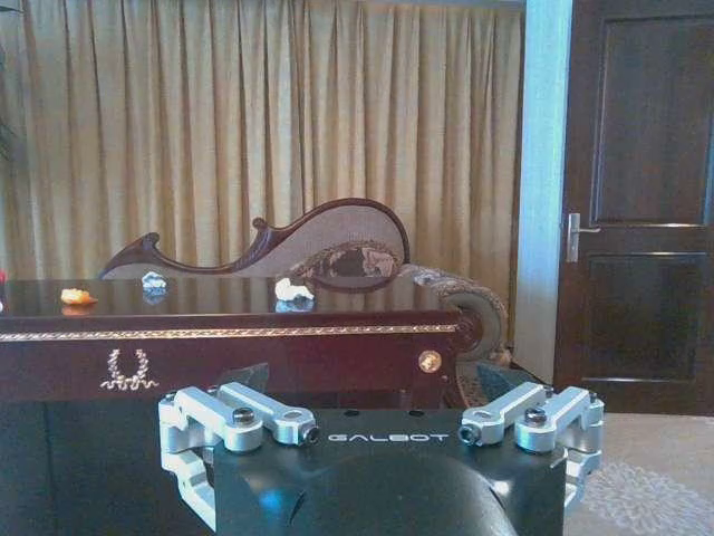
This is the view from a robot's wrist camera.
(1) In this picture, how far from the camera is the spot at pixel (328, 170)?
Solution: 2.90 meters
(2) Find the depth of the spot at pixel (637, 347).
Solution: 2.14 meters
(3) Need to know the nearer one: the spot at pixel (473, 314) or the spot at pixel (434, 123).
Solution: The spot at pixel (473, 314)
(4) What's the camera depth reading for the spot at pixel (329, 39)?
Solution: 2.79 meters
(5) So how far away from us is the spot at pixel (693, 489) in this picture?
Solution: 1.57 meters
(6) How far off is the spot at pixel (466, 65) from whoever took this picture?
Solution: 2.90 meters
